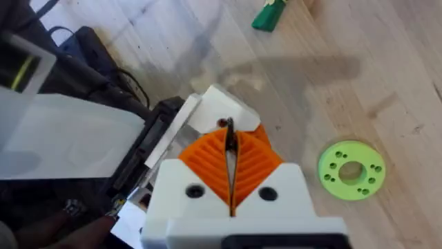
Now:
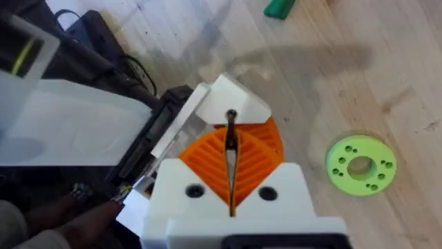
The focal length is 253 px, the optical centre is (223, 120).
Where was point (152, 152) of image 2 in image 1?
[146, 163]
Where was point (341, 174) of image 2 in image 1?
[333, 180]
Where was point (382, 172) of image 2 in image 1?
[372, 176]
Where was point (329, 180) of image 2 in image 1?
[322, 185]
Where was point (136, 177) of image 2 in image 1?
[130, 188]
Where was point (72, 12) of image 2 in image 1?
[65, 29]
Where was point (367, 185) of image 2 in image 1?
[359, 190]
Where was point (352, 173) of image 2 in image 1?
[343, 179]
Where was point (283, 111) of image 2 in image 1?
[274, 120]
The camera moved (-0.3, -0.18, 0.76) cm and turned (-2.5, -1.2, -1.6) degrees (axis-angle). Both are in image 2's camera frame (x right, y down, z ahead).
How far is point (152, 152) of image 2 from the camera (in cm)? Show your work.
Same point in image 1: (146, 163)
Lens distortion: small
Corrected for the turn = (146, 163) rotated by (2.5, 1.2, 1.6) degrees = (151, 149)
Parallax in y = 149 - 152 = -3 px, too small to triangulate
Depth by eye ≈ 21.2 cm
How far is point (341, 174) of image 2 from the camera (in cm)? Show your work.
Same point in image 1: (333, 180)
Lens distortion: small
Corrected for the turn = (333, 180) rotated by (2.5, 1.2, 1.6) degrees = (337, 172)
Parallax in x = 337 - 341 = -4 px, too small to triangulate
Depth by eye ≈ 36.9 cm
